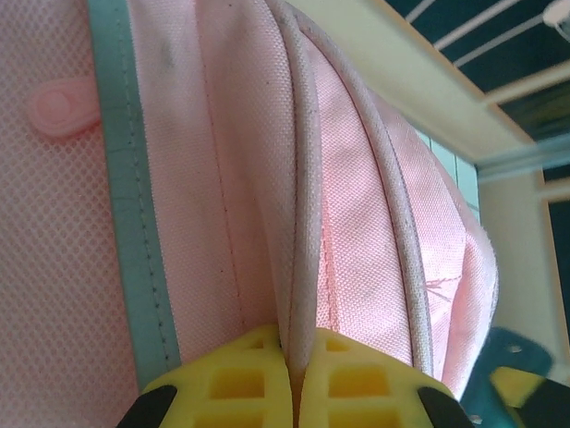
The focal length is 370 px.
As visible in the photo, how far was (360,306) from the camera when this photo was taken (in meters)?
0.114

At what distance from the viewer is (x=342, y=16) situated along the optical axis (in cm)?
46.4

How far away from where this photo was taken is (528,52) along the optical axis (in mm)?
514

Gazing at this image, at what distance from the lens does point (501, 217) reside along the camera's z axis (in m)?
0.824

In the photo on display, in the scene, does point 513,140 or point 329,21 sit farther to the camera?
point 513,140

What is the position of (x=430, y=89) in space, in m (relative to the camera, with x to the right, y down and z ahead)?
(0.243, -0.208, 0.604)

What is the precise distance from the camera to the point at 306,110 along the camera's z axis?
0.321 feet

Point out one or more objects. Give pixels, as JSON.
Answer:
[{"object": "bag", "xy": [224, 174]}]

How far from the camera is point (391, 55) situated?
530 mm

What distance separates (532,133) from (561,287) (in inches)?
12.25

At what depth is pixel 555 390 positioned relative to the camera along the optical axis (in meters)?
0.274

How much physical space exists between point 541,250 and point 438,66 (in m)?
0.472

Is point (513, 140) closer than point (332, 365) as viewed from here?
No

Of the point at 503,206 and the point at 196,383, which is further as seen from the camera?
the point at 503,206

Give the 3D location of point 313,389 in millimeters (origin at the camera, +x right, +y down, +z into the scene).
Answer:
(5, 31, 63)

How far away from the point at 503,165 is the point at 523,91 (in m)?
0.269

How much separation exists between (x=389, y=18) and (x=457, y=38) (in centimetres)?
10.8

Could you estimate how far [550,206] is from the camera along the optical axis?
0.760 metres
